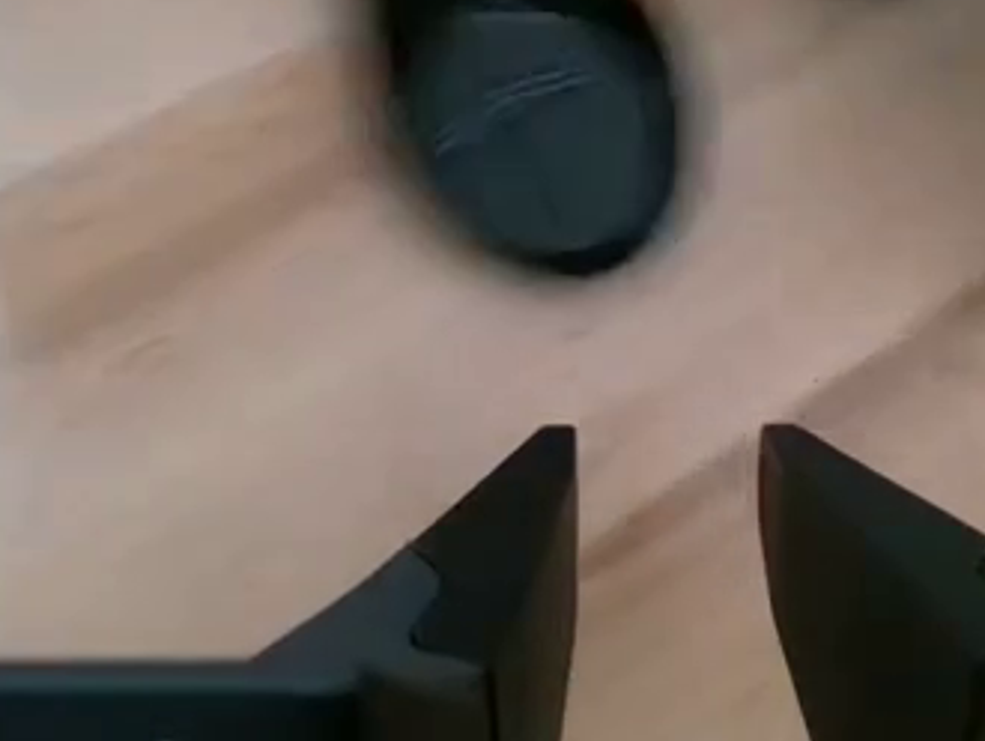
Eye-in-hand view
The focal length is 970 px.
The teardrop plate at [505, 91], relative to the gripper: left side or right side?
Answer: left
How far should the end effector advance along its axis to be level with the teardrop plate at [505, 91], in m?
Answer: 0.064m
